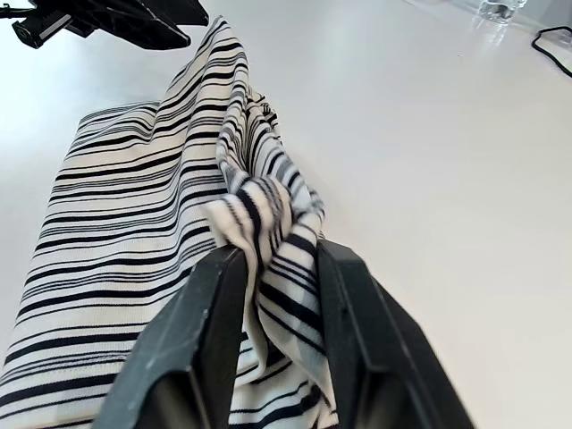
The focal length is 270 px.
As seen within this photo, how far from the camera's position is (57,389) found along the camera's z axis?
4.50 inches

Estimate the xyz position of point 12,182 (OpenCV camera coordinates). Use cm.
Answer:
(-19.4, -3.4, 19.1)

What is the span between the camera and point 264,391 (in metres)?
0.103

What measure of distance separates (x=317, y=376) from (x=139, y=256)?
12.2cm

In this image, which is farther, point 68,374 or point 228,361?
point 68,374

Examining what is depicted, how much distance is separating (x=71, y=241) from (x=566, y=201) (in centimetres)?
37.4

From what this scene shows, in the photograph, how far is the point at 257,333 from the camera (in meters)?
0.103

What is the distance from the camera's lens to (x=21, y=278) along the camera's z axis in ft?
0.491

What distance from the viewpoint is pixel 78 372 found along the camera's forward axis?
11.9 centimetres

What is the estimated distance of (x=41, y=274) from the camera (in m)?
0.149

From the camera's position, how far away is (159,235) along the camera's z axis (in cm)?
16.4

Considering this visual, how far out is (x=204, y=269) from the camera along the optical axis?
0.241 feet

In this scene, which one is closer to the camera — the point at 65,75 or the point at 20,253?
the point at 20,253

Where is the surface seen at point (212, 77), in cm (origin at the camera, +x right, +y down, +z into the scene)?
(-4.9, -10.4, 18.5)

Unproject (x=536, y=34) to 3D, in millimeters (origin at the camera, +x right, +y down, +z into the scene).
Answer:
(455, -353, 473)

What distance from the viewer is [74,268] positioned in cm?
15.3

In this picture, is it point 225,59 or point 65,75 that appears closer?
point 225,59

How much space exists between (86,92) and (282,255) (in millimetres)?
291

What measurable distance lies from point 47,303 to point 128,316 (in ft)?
0.142

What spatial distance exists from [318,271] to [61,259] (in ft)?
0.508

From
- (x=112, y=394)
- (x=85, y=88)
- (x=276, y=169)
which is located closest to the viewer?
(x=112, y=394)

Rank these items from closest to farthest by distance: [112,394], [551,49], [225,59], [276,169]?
[112,394] → [276,169] → [225,59] → [551,49]

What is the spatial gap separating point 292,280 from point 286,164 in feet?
0.191
